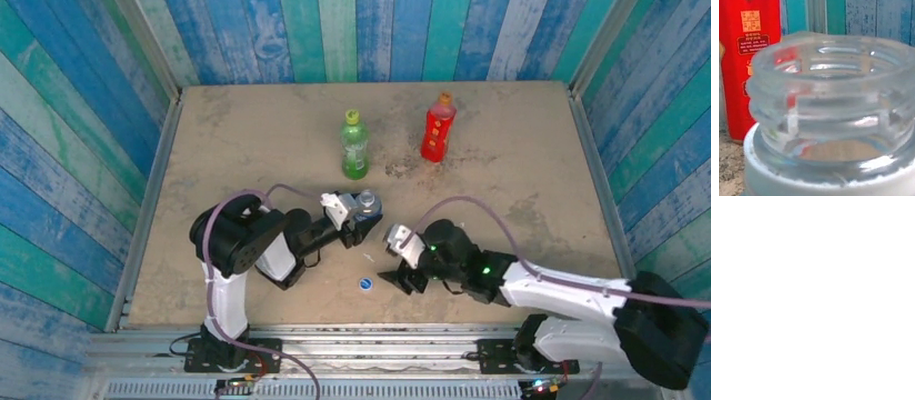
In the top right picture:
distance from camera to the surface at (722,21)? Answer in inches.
11.5 inches from the camera.
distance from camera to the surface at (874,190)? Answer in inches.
2.6 inches from the camera.
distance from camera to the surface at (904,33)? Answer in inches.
28.3 inches from the camera.
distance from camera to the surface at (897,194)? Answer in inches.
2.7 inches from the camera.
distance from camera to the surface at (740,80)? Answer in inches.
12.2 inches from the camera.
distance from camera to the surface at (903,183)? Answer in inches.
2.7 inches from the camera.
